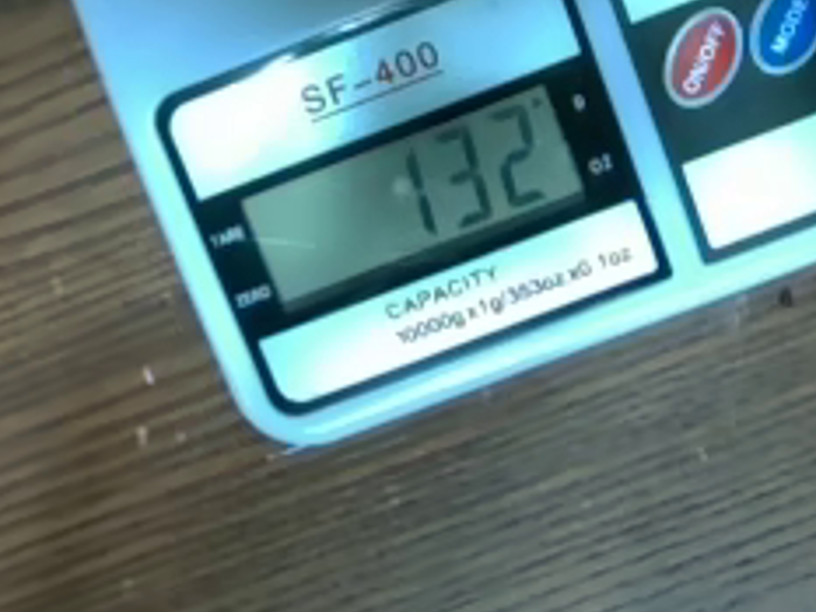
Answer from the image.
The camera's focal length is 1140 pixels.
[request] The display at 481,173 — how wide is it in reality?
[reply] 0.018 meters
